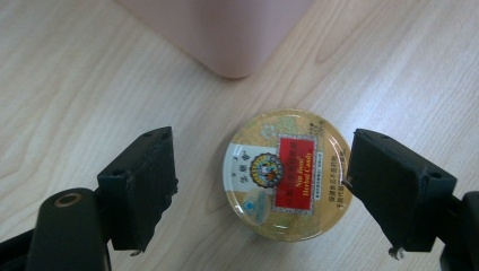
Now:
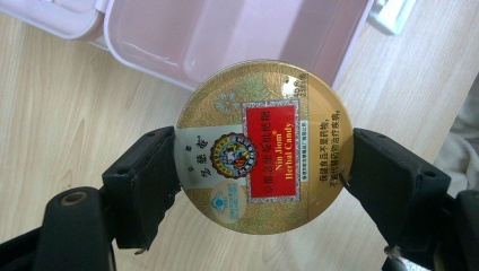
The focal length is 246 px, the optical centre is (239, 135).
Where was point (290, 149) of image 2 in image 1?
moved
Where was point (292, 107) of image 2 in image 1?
moved
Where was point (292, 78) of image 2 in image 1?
moved
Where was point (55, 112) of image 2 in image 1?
out of view
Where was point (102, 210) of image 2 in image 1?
on the gripper
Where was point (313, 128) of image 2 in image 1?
moved
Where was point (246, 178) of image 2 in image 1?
moved
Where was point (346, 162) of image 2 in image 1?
moved
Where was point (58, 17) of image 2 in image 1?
out of view
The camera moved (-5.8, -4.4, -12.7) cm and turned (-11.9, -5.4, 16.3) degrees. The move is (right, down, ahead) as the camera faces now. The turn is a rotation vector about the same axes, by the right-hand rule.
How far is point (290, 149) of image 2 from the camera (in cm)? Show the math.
Match in image 1: it moved, so can't triangulate
Depth by eye ≈ 9.0 cm
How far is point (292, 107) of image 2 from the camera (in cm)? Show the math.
Match in image 1: it moved, so can't triangulate
Depth by eye ≈ 8.7 cm
